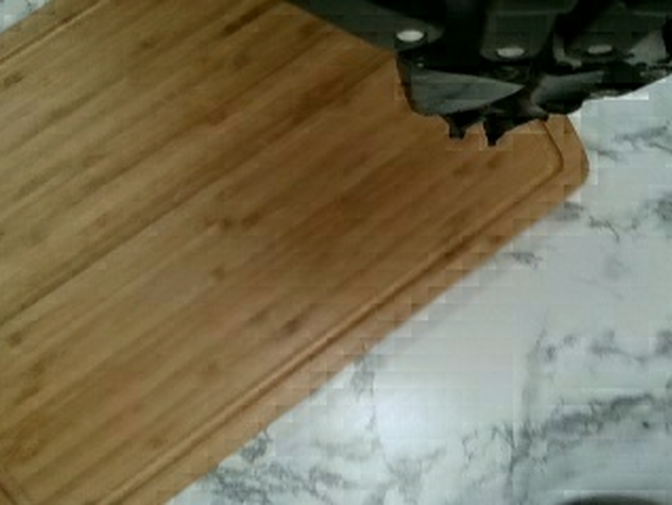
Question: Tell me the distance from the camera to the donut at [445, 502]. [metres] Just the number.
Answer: can't see any donut

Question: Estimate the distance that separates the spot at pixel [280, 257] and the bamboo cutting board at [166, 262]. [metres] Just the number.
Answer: 0.067

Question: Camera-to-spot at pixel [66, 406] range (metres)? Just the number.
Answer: 0.377

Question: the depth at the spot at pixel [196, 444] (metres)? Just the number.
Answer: 0.372

